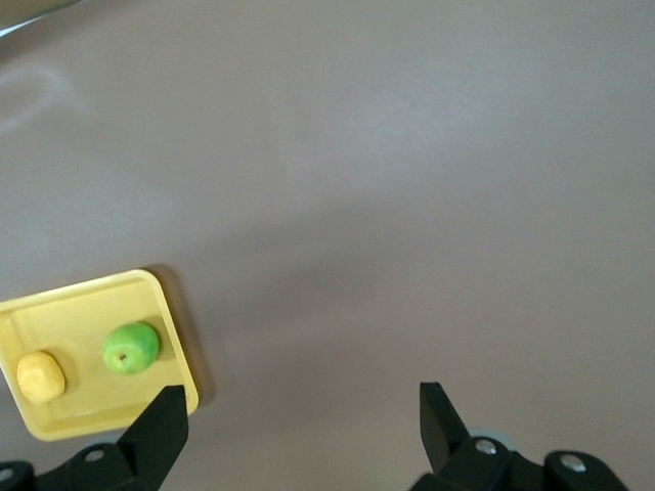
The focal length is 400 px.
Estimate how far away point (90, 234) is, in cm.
65.2
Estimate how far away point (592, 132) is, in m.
0.547
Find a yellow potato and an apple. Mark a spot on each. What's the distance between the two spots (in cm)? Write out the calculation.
Yellow potato: at (42, 383), depth ≈ 65.9 cm
Apple: at (130, 348), depth ≈ 60.7 cm
Difference across the image ≈ 19.0 cm
Depth difference = 65.9 − 60.7 = 5.2 cm
Distance = √(difference across the image² + depth difference²) = √(19.0² + 5.2²) = 19.7 cm
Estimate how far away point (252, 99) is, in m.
0.584
